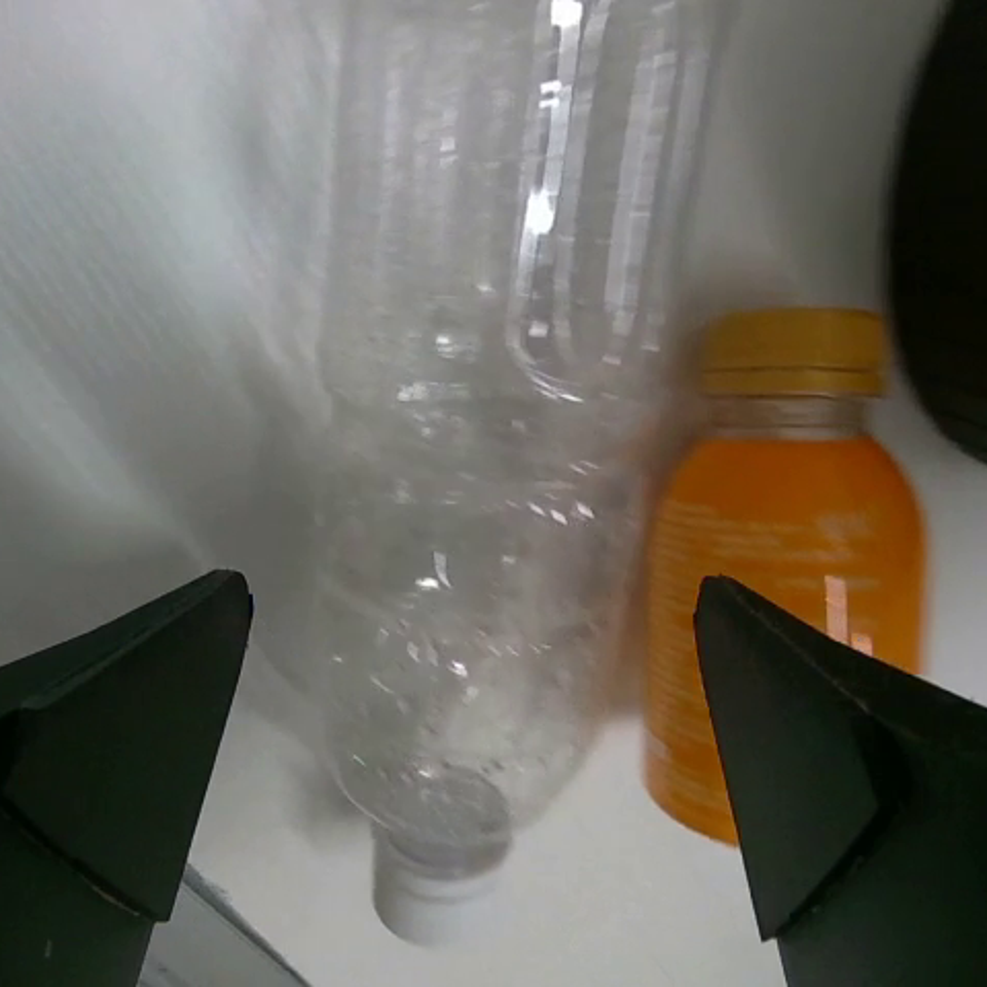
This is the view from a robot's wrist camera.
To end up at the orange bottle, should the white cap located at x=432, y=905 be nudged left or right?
Right
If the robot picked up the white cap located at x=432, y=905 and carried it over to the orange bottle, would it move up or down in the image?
Up
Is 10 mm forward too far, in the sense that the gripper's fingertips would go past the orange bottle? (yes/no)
No
